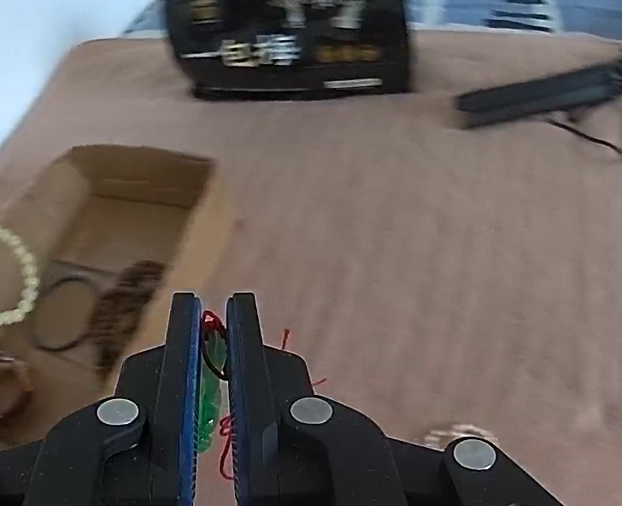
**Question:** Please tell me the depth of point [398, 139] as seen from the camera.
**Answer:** approximately 44 centimeters

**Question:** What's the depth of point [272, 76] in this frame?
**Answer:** approximately 47 centimeters

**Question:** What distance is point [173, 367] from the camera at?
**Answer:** approximately 9 centimeters

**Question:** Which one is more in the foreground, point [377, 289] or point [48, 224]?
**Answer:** point [377, 289]

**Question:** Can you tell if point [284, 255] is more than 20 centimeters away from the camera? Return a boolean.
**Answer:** true

